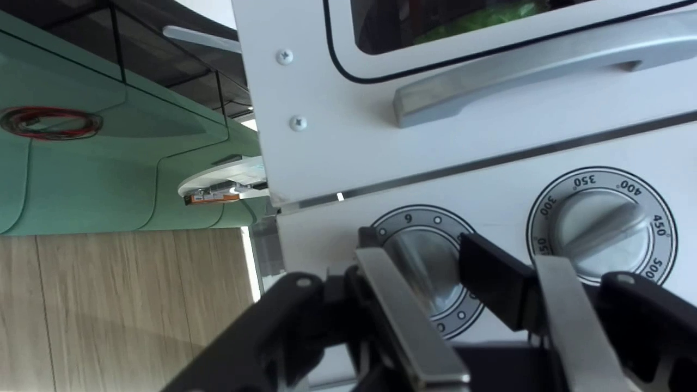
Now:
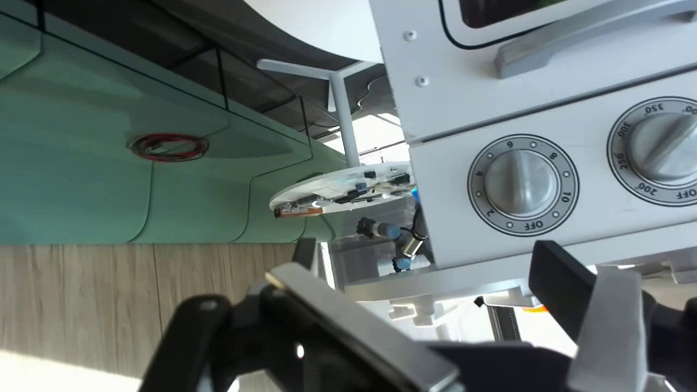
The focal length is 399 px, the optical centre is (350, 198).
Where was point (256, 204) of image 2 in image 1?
[166, 188]
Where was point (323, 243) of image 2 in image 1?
[244, 227]
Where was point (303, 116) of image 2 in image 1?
[219, 92]
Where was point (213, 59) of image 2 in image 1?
[107, 21]
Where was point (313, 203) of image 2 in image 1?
[231, 190]
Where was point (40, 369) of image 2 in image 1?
out of view
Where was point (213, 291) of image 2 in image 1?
[114, 285]
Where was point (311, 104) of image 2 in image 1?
[228, 79]
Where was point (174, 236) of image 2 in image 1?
[62, 226]
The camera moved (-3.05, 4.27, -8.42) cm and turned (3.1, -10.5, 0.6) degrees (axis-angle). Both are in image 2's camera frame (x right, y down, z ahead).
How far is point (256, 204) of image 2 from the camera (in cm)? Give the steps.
In image 1: (166, 188)
Lens distortion: small
Corrected for the turn = (166, 188) rotated by (-3.1, 10.5, -0.6) degrees = (249, 211)
Shift in x = 249 − 256 = -7 px, too small to triangulate
Depth ≈ 263.3 cm
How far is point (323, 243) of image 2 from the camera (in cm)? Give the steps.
In image 1: (244, 227)
Lens distortion: small
Corrected for the turn = (244, 227) rotated by (-3.1, 10.5, -0.6) degrees = (320, 248)
Shift in y = 248 − 243 = 5 px, too small to triangulate
Depth ≈ 352.4 cm
